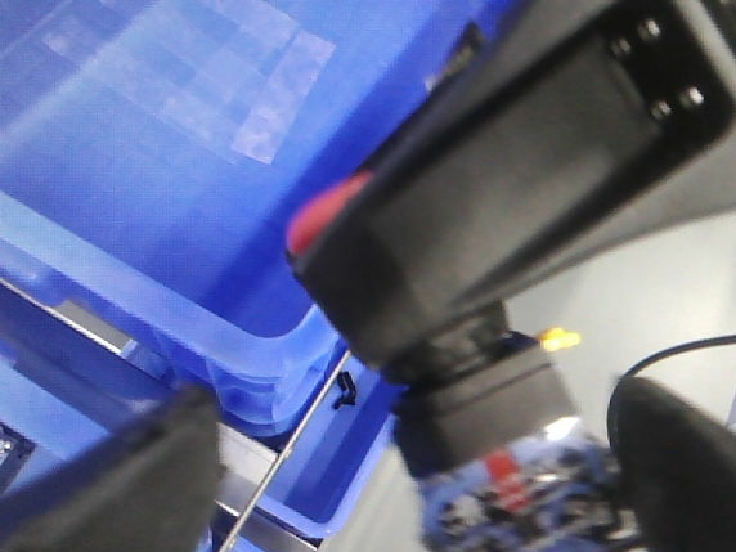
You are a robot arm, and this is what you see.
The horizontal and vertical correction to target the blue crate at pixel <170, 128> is 0.165 meters left and 0.016 meters up.
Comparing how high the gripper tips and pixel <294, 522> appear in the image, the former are higher.
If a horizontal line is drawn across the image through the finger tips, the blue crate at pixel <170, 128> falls above it.
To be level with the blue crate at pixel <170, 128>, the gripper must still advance 0.363 meters.
